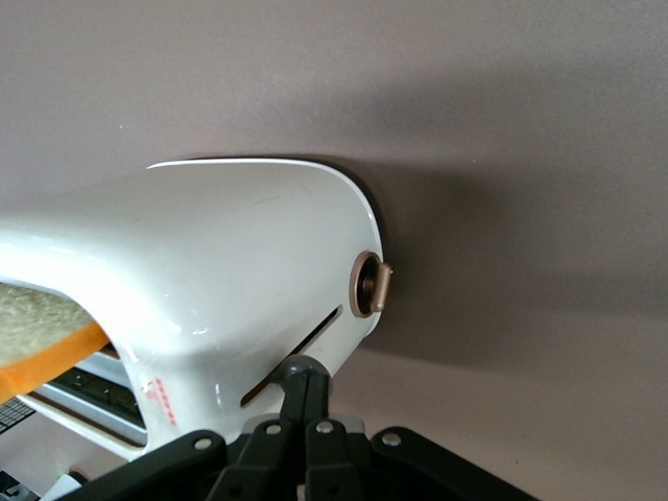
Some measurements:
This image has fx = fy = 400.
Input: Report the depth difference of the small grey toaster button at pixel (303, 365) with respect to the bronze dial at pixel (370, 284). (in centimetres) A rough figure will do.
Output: roughly -7 cm
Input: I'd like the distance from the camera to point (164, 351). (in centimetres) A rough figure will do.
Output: roughly 15 cm
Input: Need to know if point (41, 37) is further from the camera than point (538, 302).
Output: yes
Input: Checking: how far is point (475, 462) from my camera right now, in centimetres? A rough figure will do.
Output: roughly 30 cm
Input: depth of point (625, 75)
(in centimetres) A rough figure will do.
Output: roughly 18 cm
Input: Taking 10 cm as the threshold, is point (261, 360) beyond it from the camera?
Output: yes
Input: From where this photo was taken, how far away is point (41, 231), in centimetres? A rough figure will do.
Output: roughly 17 cm
